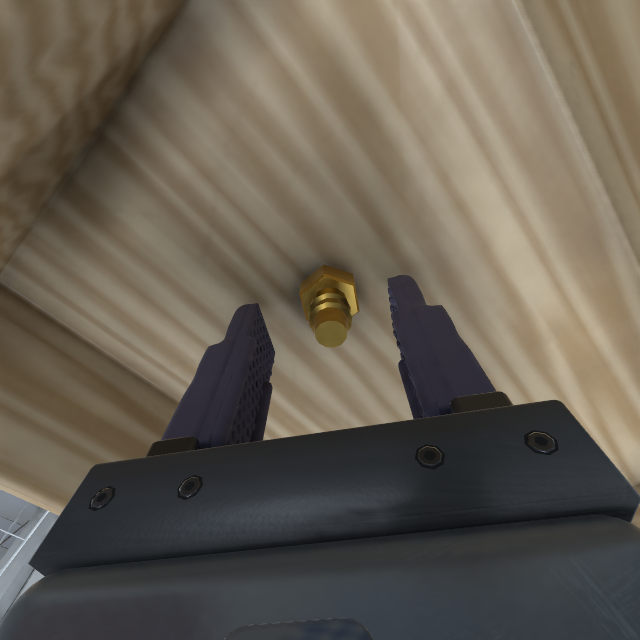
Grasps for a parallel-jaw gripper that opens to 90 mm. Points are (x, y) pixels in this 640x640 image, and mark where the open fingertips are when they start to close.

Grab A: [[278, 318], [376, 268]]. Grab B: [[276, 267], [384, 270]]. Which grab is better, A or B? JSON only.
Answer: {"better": "A", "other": "slips"}

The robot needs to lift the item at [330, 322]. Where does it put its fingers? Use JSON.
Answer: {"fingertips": [[278, 297], [382, 293]]}

